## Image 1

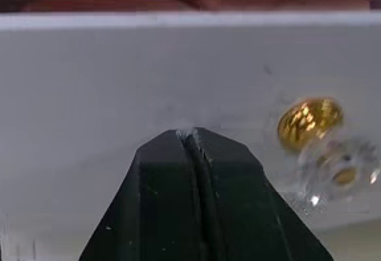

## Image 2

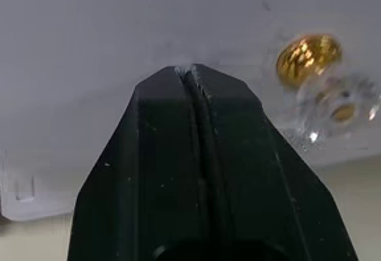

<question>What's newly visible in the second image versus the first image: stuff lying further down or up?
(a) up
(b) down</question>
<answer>b</answer>
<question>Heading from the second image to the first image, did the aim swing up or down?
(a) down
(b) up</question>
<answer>b</answer>
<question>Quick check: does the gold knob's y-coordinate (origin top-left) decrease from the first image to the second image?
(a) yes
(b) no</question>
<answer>a</answer>
